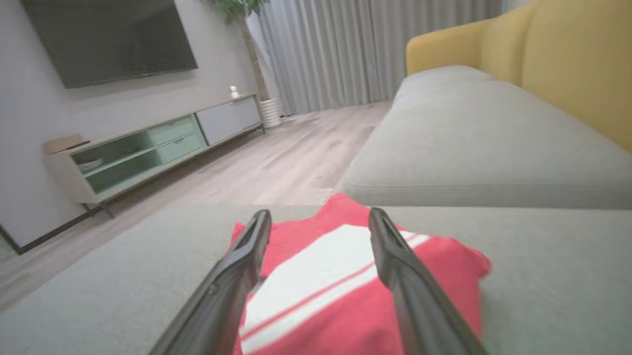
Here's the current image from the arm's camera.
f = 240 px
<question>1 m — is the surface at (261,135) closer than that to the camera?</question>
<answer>No.</answer>
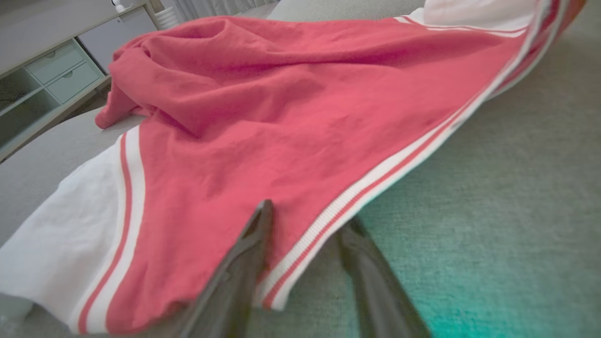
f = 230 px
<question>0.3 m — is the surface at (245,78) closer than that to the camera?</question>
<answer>Yes.</answer>
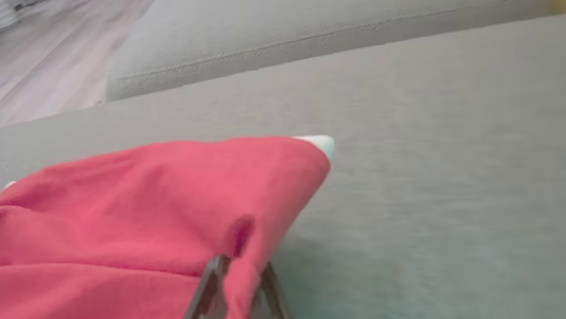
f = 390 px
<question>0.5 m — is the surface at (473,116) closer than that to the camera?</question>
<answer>Yes.</answer>
